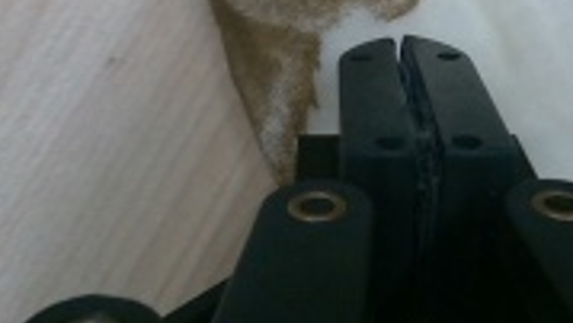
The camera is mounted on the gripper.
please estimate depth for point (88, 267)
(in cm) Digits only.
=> 11.1
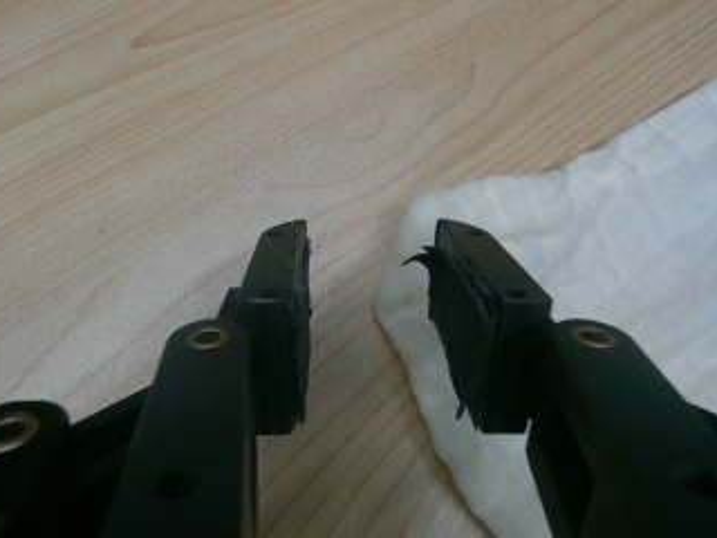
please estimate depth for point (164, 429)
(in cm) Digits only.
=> 5.6
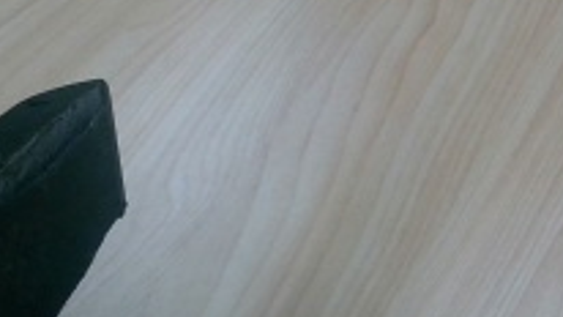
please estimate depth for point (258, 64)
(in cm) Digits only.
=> 29.6
